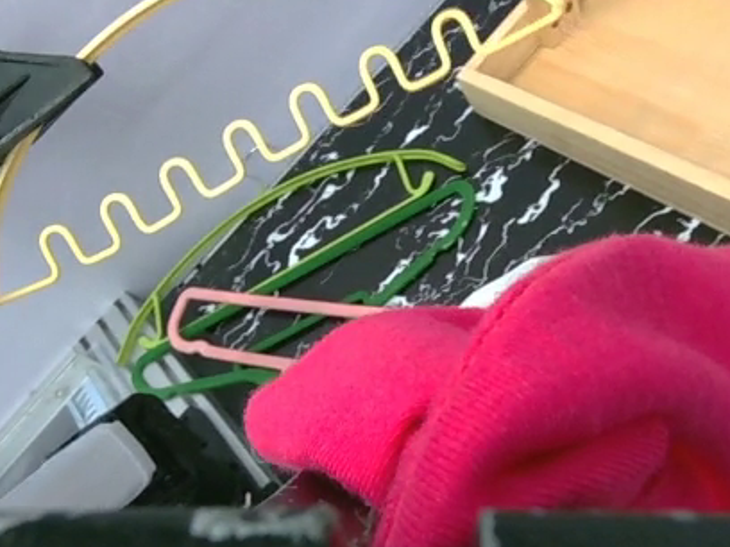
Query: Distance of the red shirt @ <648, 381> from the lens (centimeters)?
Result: Estimated at 8.9 cm.
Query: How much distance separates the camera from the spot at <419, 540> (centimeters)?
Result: The camera is 7.1 cm from the spot at <419, 540>.
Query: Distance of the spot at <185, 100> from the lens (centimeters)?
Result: It's about 77.0 cm away.
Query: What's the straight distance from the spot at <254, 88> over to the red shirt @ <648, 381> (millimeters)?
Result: Somewhere around 770 mm.
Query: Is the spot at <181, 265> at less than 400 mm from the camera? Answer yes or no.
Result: No.
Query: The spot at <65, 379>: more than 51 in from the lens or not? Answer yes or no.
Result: No.
